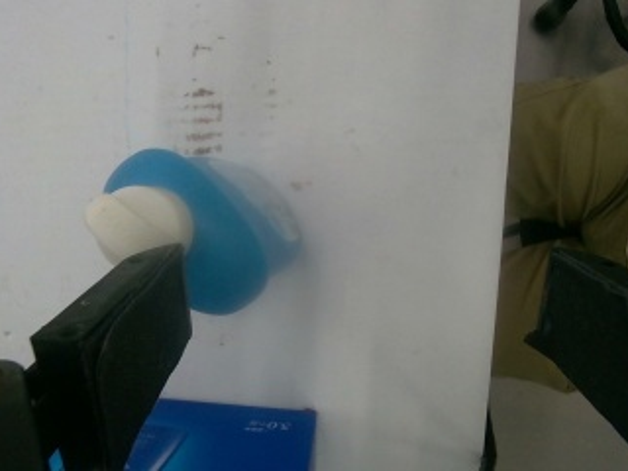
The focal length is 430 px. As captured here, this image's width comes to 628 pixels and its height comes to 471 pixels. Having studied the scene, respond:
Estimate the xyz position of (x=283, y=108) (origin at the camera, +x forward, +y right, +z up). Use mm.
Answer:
(334, -24, 99)

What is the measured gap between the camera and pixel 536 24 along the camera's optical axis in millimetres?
912

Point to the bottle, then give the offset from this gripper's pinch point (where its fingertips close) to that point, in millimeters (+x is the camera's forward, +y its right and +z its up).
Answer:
[232, 244], offset (70, -46, 4)

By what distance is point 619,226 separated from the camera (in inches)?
16.74

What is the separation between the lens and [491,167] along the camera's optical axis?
0.327 m

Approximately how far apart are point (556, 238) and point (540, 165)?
4.19 inches

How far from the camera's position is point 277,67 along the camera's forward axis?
331mm

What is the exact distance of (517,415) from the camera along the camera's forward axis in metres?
0.955

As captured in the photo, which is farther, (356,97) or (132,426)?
(356,97)

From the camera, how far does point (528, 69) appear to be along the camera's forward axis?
92.5 centimetres

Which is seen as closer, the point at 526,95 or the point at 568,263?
the point at 568,263

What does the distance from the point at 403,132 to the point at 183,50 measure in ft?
0.603

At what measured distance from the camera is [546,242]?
0.509 metres

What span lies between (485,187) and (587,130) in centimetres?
19.2

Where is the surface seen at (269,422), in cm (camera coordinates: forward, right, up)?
(33.3, -3.4, -14.7)

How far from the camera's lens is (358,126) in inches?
13.03

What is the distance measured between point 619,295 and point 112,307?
0.288ft

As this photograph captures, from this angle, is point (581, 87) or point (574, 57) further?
point (574, 57)
